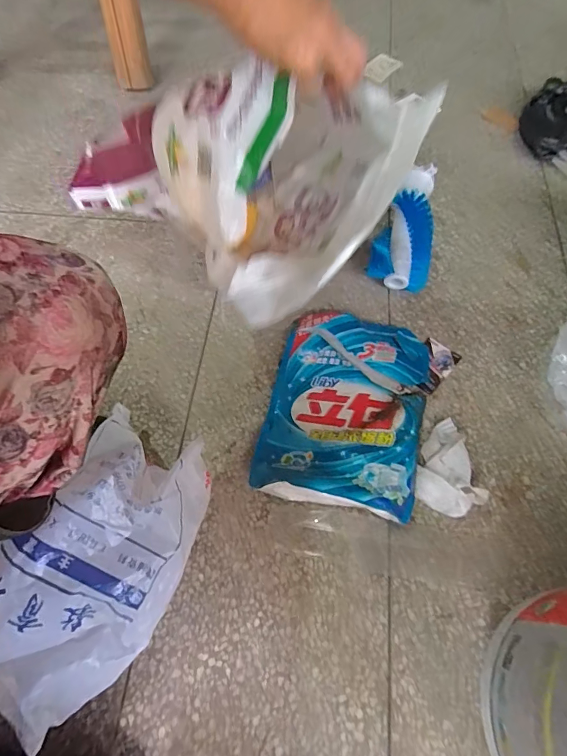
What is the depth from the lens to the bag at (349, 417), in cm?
58.2
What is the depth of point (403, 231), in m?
0.66
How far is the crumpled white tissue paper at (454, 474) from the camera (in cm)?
54.4
